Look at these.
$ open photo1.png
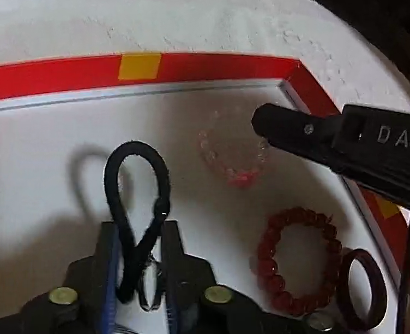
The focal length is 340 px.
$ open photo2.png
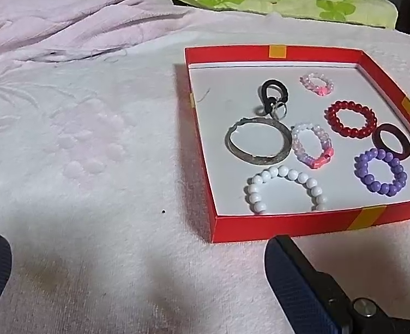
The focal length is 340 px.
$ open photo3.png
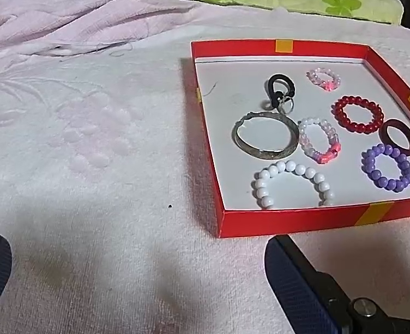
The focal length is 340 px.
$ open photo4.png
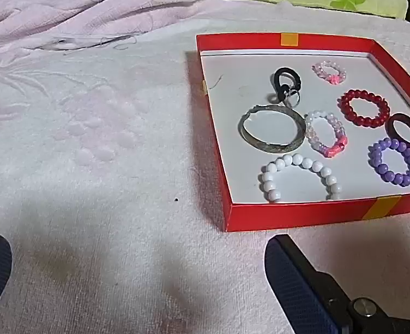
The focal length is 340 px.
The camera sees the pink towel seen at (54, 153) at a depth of 0.286 m.
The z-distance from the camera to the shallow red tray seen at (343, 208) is 0.231 m.
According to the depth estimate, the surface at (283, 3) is 0.598 m from the camera.
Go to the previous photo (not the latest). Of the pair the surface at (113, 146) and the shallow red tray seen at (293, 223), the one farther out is the surface at (113, 146).
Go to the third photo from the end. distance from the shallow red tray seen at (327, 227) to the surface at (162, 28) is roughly 0.443 m
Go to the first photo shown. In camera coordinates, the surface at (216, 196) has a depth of 0.180 m.
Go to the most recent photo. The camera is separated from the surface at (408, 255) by 0.226 m.
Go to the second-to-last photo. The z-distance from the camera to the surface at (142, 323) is 0.194 m.
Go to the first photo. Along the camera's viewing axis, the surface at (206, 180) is 0.183 m out.
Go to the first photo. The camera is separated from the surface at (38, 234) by 0.130 m.
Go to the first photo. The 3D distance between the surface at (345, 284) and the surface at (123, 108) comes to 0.167 m.
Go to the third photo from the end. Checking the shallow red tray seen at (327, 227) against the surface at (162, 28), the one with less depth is the shallow red tray seen at (327, 227).
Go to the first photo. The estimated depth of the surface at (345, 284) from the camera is 0.178 m.
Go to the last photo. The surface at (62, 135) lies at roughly 0.304 m from the camera.
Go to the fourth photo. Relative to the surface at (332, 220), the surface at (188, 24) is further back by 0.279 m.
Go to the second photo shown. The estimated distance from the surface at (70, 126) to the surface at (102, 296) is 0.195 m.
